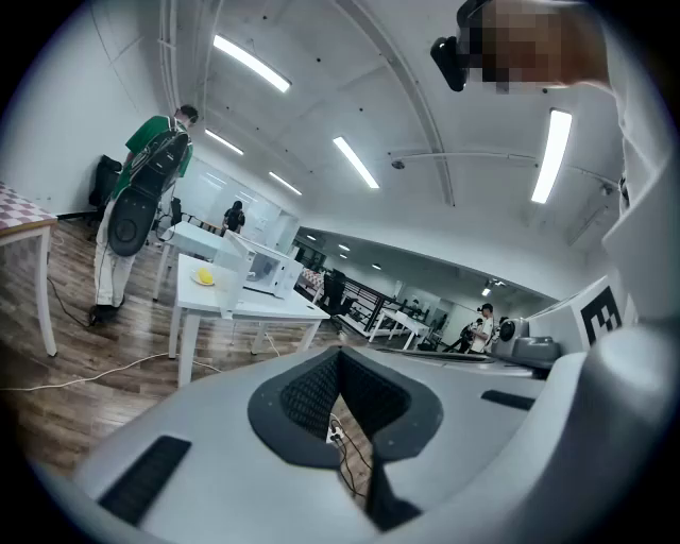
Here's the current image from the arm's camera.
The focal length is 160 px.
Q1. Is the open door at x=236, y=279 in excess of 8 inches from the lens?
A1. yes

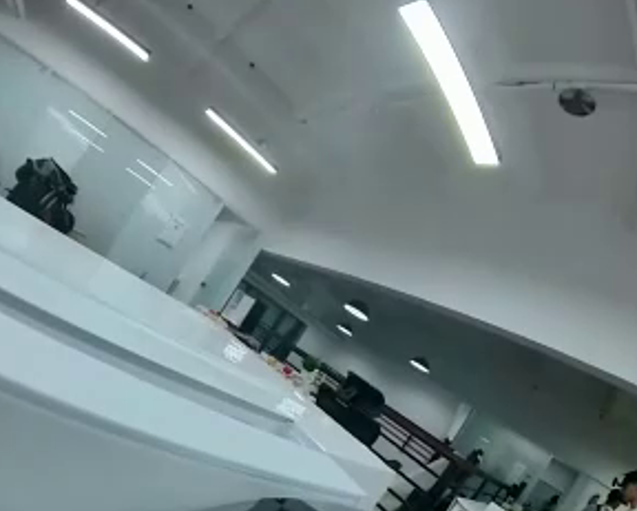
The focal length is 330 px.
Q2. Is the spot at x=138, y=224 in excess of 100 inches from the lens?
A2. yes

